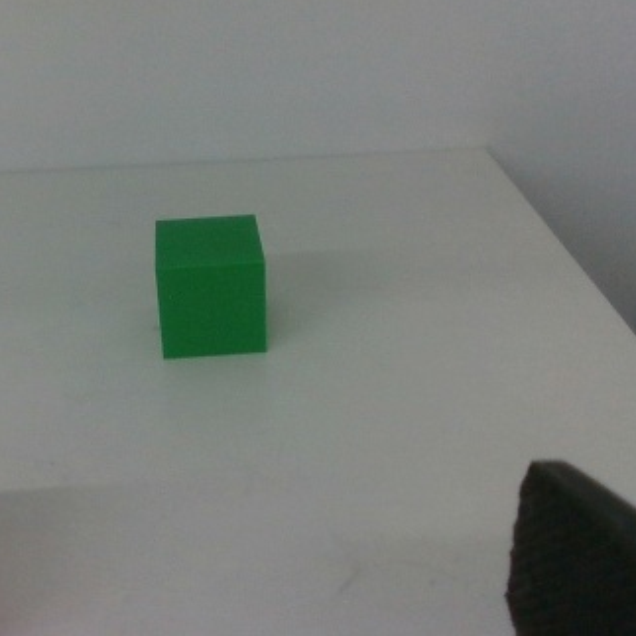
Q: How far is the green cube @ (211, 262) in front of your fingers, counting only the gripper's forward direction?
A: about 28.2 centimetres
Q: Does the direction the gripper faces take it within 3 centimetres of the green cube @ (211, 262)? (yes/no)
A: no
